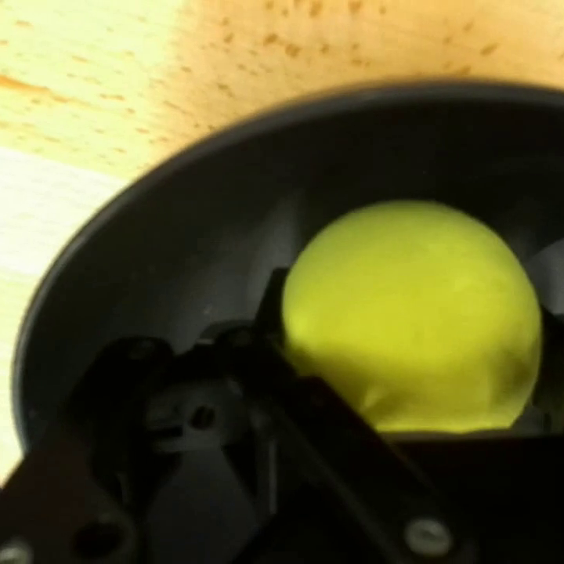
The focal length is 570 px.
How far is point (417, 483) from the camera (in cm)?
7.4
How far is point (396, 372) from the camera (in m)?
0.12
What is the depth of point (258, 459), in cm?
10.4
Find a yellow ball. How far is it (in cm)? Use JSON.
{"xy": [413, 314], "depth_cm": 12.4}
